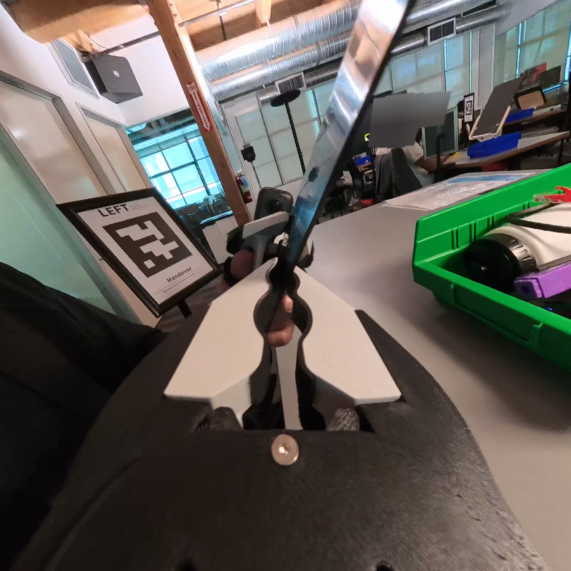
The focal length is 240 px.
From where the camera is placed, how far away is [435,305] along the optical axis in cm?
29.3

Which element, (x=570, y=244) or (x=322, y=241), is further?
(x=322, y=241)

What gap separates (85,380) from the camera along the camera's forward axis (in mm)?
300

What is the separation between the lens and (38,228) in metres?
1.865

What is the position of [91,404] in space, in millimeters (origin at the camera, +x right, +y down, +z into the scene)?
(-229, 140, 282)

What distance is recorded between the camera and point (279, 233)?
0.573ft

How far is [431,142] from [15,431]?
2.578m

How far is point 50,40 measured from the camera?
238.5 cm

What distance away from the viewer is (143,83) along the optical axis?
3.513m

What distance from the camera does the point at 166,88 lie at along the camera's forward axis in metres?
3.562

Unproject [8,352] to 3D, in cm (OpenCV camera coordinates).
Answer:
(-29.1, 7.1, 25.2)

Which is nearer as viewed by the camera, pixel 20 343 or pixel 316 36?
pixel 20 343

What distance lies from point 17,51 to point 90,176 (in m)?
1.019

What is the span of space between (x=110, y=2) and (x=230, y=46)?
1.947m

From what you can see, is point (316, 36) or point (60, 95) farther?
point (316, 36)

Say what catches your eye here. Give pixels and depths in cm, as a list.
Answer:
- green bin (482, 296): 21.0 cm
- grey table (371, 247): 51.8 cm

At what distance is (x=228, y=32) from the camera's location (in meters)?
3.983

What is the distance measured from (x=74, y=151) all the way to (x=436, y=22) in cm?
668.9
